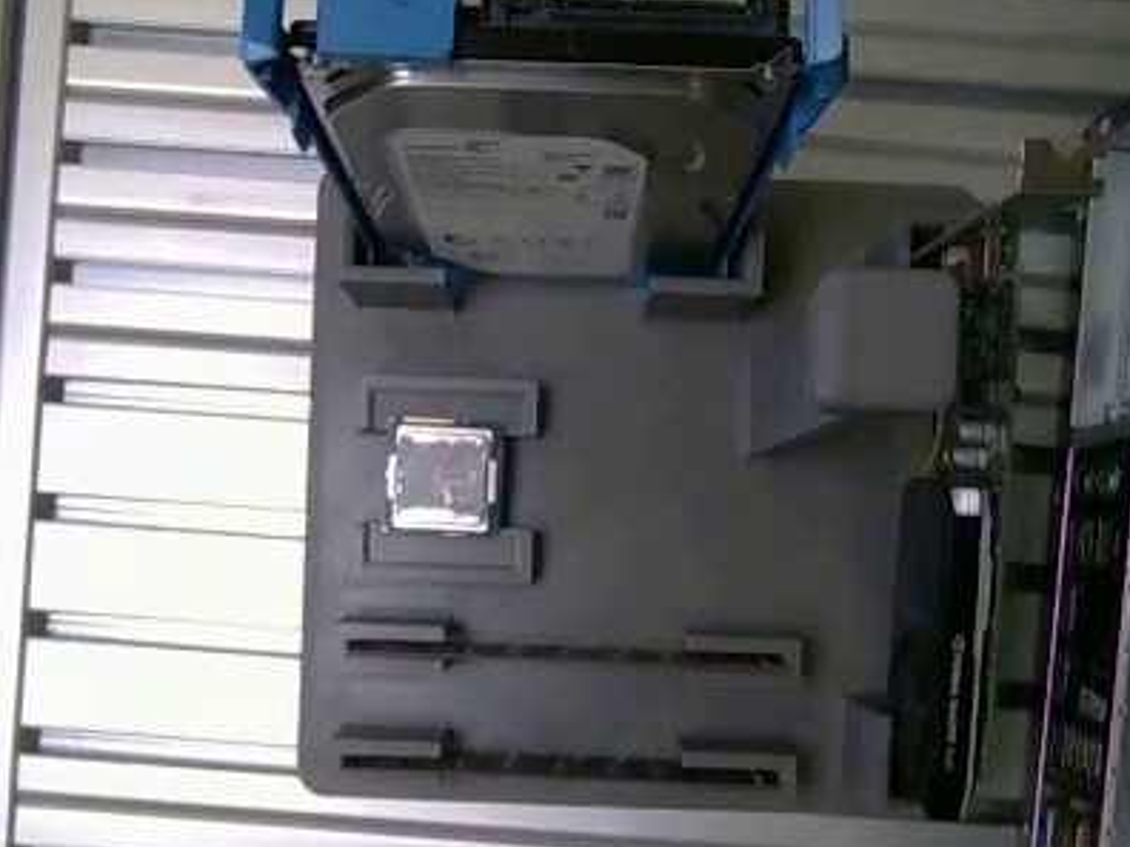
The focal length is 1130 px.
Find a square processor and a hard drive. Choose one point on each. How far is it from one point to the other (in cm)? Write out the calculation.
Square processor: at (440, 460), depth ≈ 35.6 cm
Hard drive: at (517, 126), depth ≈ 24.3 cm
Offset in the image plane ≈ 6.9 cm
Depth offset = 35.6 - 24.3 = 11.3 cm
Distance = √(offset in the image plane² + depth offset²) = √(6.9² + 11.3²) = 13.2 cm
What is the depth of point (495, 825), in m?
0.375
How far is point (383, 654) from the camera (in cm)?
35.0
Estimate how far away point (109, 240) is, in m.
0.375
